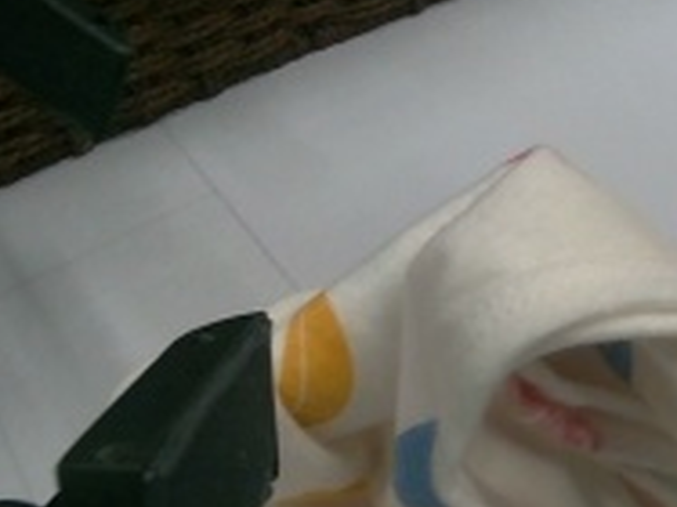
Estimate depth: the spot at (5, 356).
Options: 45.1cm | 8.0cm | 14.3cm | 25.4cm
25.4cm
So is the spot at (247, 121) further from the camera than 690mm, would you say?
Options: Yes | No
No
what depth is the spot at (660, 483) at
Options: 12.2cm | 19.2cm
12.2cm
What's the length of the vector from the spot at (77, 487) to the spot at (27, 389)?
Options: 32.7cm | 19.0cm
19.0cm
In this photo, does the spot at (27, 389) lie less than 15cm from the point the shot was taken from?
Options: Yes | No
No
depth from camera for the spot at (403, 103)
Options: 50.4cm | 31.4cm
31.4cm
